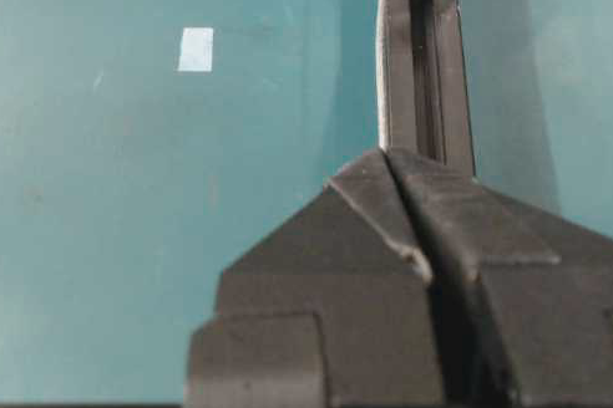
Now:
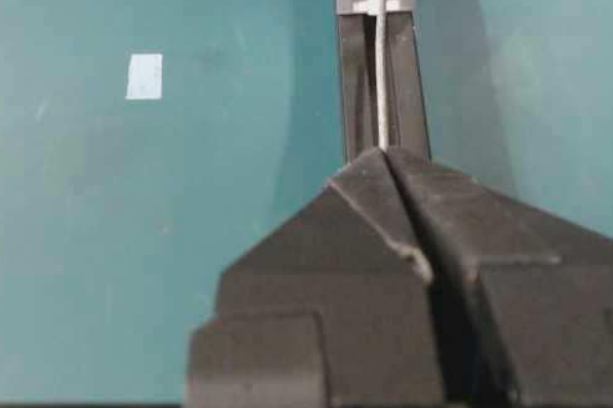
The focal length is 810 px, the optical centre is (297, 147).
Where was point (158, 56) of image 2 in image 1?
[209, 30]
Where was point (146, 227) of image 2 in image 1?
[195, 193]
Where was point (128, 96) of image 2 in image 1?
[180, 67]
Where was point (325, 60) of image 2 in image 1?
[371, 37]
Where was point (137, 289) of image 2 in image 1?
[185, 252]
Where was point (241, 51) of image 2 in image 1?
[289, 27]
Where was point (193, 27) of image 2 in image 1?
[244, 3]
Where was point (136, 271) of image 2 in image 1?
[184, 235]
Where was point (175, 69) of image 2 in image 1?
[225, 42]
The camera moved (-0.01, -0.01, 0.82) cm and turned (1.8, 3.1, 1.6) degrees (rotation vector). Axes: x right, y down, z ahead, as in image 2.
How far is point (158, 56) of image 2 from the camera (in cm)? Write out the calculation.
Same point in image 1: (209, 30)
Lens distortion: small
With the camera's turn undone = (209, 30) rotated by (-1.8, -3.1, -1.6) degrees = (162, 58)
Disparity in x = 162 - 158 = 4 px, too small to triangulate
Estimated depth: about 25.4 cm
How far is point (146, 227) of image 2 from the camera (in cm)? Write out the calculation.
Same point in image 1: (195, 193)
Lens distortion: small
With the camera's turn undone = (195, 193) rotated by (-1.8, -3.1, -1.6) degrees = (152, 223)
Disparity in x = 152 - 146 = 6 px, too small to triangulate
Estimated depth: about 22.0 cm
